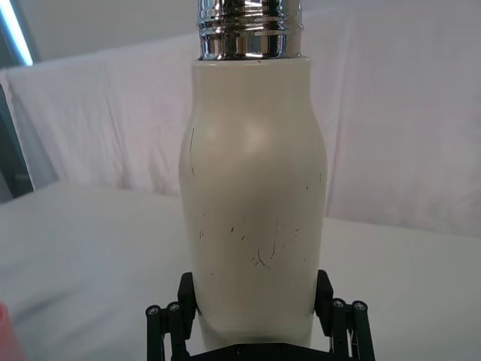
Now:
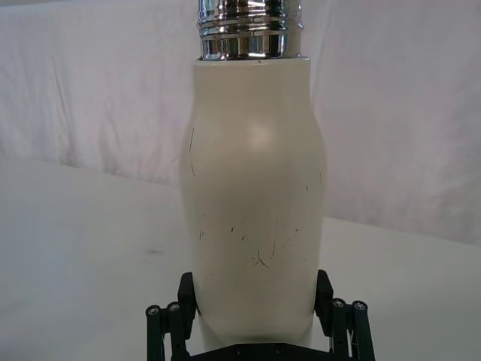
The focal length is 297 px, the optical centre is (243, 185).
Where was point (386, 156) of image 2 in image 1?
[410, 164]
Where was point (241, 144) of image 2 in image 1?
moved
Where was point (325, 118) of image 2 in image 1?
[350, 134]
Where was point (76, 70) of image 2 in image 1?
[126, 106]
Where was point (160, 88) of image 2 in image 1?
hidden
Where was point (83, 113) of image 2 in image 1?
[134, 142]
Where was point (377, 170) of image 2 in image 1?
[402, 177]
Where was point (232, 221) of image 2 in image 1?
moved
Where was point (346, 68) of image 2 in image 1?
[366, 90]
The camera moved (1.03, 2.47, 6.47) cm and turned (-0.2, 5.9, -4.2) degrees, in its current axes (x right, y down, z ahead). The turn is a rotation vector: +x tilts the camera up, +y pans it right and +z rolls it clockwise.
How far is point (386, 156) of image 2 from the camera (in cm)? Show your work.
Same point in image 1: (410, 164)
Lens distortion: small
With the camera's turn undone = (410, 164) rotated by (0.2, -5.9, 4.2) degrees = (373, 175)
Disparity in y = 175 - 156 = 19 px
Pixels from centre = 175 - 185 = -10 px
Depth = (focal length × move down - pixels from centre × move ahead) / disparity = (297 × 2.47 - (-10) × 6.47) / 19 = (733.59 - (-64.7)) / 19 = 798.29 / 19 = 42.0 cm
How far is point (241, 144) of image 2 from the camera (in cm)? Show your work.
Same point in image 1: it moved, so can't triangulate
Depth ≈ 10.7 cm
